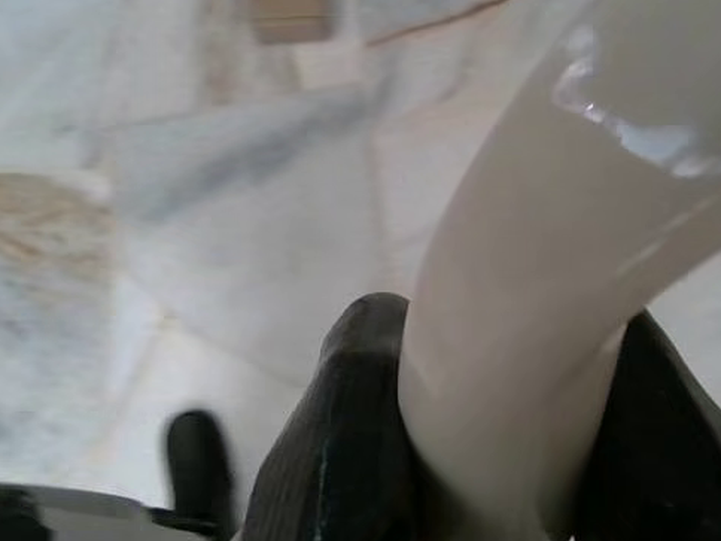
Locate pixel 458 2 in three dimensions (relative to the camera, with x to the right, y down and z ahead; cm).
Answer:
(11.4, -31.1, 70.0)

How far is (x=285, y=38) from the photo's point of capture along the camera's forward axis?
0.725 m

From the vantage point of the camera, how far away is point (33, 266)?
74.6 cm

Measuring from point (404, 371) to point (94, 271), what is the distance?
0.742 m

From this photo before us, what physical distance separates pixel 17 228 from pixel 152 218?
171 millimetres

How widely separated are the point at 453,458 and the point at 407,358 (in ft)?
0.036

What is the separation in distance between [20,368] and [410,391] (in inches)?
31.26

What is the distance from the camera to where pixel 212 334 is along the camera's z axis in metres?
0.703

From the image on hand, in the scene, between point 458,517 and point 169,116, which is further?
point 169,116

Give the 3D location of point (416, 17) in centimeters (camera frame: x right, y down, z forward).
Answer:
(6.6, -29.5, 70.5)

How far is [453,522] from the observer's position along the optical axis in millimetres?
64

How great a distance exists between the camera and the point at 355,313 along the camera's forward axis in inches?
3.33

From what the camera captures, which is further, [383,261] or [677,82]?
[383,261]

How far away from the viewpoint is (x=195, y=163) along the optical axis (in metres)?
0.726

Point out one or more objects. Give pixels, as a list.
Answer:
- curved cream handle (627, 218)

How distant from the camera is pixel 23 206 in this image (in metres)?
0.759

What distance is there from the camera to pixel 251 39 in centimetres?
73.3
